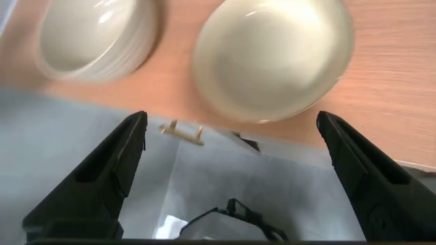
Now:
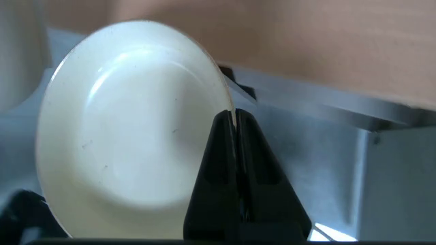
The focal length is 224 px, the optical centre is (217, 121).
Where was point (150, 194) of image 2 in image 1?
out of view
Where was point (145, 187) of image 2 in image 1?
out of view
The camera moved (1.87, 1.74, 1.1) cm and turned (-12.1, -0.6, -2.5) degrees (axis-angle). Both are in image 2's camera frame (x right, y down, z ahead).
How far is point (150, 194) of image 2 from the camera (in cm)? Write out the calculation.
Same point in image 1: out of view, so can't triangulate
Depth ≈ 16.0 cm
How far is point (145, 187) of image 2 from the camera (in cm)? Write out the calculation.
Same point in image 1: out of view, so can't triangulate
Depth ≈ 16.1 cm
